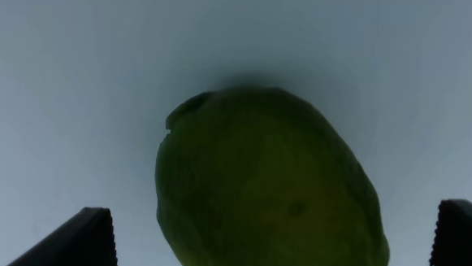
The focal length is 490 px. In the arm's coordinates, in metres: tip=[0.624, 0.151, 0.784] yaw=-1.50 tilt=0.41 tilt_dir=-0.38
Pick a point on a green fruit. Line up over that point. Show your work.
Green fruit: pixel (268, 207)
Spot straight below the gripper: (277, 218)
Error right in the image ≈ -0.004 m
Error up in the image ≈ 0.004 m
Image right, in the arm's axes = (cos(yaw), sin(yaw)) = (cos(-1.50), sin(-1.50)) = (0.071, -0.997)
Image up, in the arm's axes = (-sin(yaw), cos(yaw)) = (0.997, 0.071)
Move = error right × image right + error up × image up = -0.004 × (0.071, -0.997) + 0.004 × (0.997, 0.071) = (0.004, 0.004) m
Target = tip + move = (0.624, 0.151) + (0.004, 0.004) = (0.628, 0.155) m
Distance to move = √(0.004² + 0.004²) = 0.006 m
Lined up before the move (within 0.02 m)? 0.006 < 0.02, so yes
